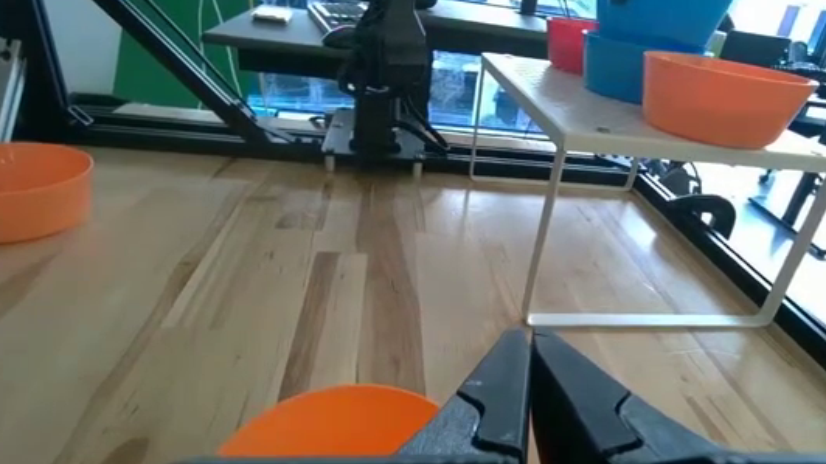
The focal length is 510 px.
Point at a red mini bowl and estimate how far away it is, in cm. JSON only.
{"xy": [565, 30], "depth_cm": 54.5}
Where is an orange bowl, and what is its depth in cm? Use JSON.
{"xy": [718, 101], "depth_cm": 33.4}
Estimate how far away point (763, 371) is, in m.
0.389
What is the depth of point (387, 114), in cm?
62.1
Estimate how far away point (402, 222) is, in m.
0.525
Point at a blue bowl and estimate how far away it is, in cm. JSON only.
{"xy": [666, 11], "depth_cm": 42.2}
